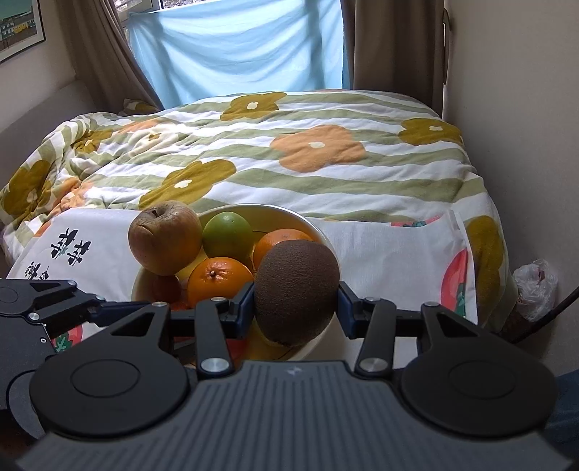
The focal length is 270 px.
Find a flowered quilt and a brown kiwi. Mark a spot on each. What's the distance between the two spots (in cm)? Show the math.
Flowered quilt: at (334, 154), depth ≈ 74.3 cm
Brown kiwi: at (298, 274), depth ≈ 12.8 cm
Gap across the image ≈ 24.6 cm
Depth gap = 74.3 − 12.8 = 61.5 cm
Distance = √(gap across the image² + depth gap²) = √(24.6² + 61.5²) = 66.2 cm
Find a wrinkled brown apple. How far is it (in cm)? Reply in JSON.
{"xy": [165, 234], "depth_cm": 20.7}
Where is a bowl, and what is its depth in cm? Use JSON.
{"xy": [264, 218], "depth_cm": 29.3}
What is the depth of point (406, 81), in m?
1.131
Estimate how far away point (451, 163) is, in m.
0.608
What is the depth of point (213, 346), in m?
0.064
